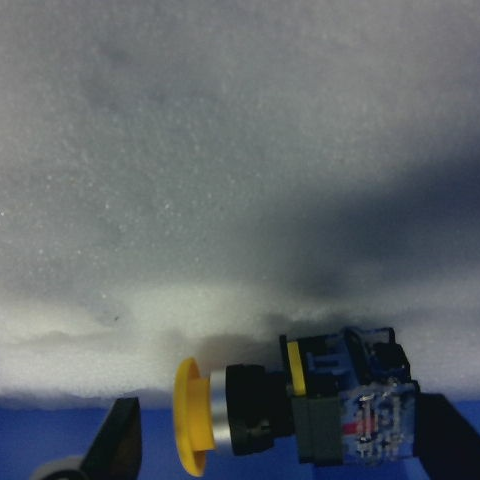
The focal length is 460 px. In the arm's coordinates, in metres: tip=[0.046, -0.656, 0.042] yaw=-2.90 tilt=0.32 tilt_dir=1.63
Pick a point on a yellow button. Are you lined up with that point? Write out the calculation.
Yellow button: at (298, 414)
Where the gripper would land: (275, 408)
Error right in the image: about 0.007 m
Error up in the image: about 0.008 m
Image right, in the arm's axes = (cos(yaw), sin(yaw)) = (cos(-2.90), sin(-2.90)) = (-0.971, -0.239)
Image up, in the arm's axes = (-sin(yaw), cos(yaw)) = (0.239, -0.971)
Move = error right * image right + error up * image up = 0.007 * (-0.971, -0.239) + 0.008 * (0.239, -0.971) = (-0.005, -0.009) m
Goal = tip + move = (0.046, -0.656) + (-0.005, -0.009) = (0.041, -0.665) m
Length of the move = sqrt((-0.005)^2 + (-0.009)^2) = 0.010 m
Lined up (within 0.02 m)? 0.010 < 0.02, so yes
